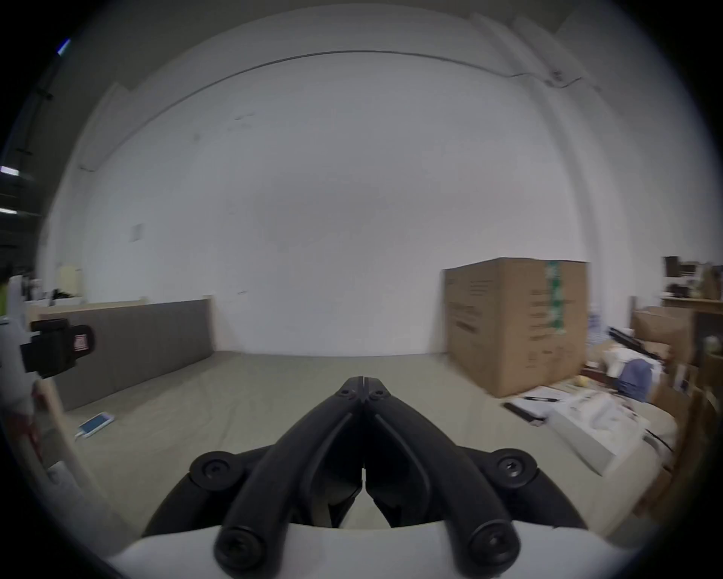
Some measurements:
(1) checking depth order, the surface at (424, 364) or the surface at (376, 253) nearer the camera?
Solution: The closer one is the surface at (424, 364).
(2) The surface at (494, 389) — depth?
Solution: The depth is 24.3 inches.
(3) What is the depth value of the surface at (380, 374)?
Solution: 36.2 inches from the camera.
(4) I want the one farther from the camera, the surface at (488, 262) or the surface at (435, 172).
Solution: The surface at (435, 172) is the farther one.
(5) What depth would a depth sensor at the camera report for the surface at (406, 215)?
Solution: About 48.3 inches from the camera.
